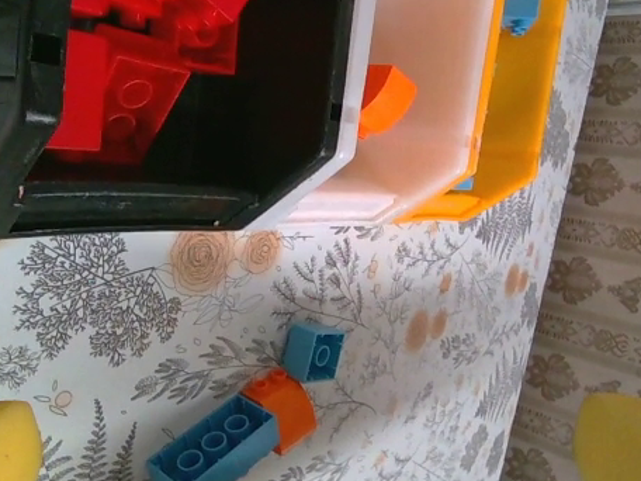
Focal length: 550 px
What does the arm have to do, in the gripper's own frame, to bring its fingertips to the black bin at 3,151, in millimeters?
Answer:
74 mm to the left / 29 mm up / 58 mm forward
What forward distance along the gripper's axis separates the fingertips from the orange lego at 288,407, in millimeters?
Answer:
168 mm
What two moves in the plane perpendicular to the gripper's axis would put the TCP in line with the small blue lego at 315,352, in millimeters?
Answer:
9 mm to the right / 144 mm down
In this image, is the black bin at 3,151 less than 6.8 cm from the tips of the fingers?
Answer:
Nope
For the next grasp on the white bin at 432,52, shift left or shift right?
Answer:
Right
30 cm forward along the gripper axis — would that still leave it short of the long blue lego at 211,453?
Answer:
Nope
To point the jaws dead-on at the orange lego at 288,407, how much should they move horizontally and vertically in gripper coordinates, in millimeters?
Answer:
6 mm to the left / 162 mm down
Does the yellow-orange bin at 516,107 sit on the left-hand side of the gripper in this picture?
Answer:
Nope
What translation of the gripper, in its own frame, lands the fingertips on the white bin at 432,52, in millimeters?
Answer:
75 mm to the right / 23 mm up / 252 mm forward
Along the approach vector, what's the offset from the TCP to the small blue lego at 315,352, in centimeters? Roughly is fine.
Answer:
19 cm
